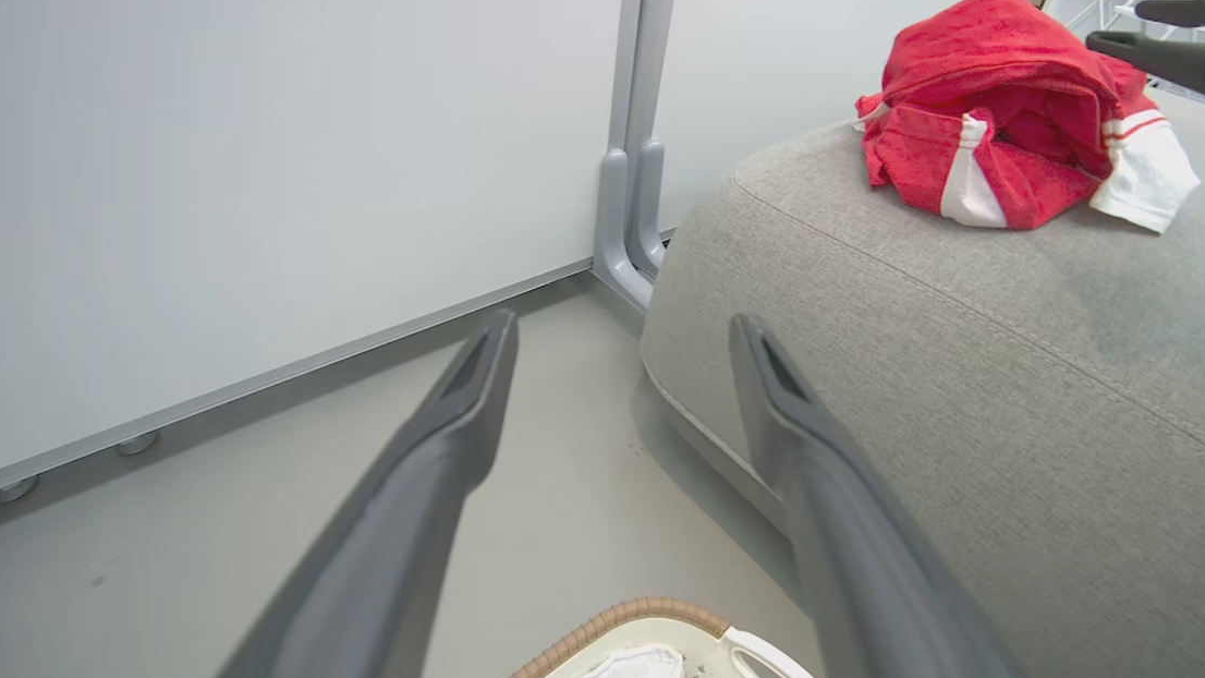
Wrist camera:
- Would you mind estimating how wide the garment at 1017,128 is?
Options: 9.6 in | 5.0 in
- 5.0 in
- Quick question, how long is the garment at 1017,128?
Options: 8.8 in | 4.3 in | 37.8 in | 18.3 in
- 8.8 in
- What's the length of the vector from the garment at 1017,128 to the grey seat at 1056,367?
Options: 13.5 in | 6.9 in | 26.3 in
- 6.9 in
